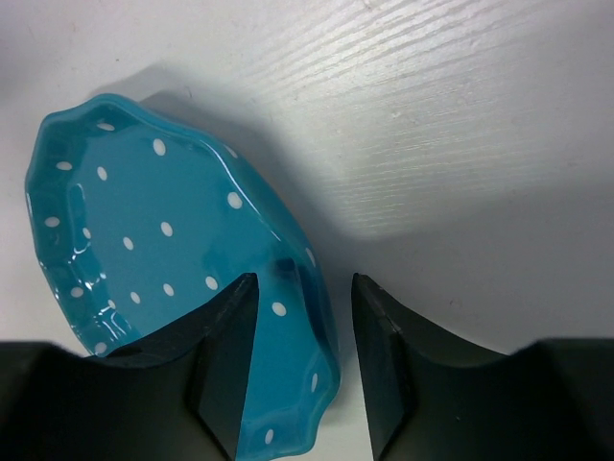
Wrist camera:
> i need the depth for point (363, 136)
approximately 125 mm
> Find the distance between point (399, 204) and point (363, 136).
approximately 26 mm
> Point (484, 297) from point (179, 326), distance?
approximately 97 mm
